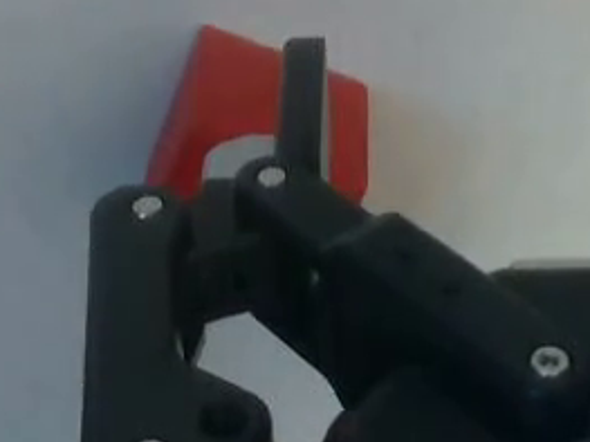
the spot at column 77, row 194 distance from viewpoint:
16 inches
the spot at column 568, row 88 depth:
15 inches
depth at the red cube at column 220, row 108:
14 inches
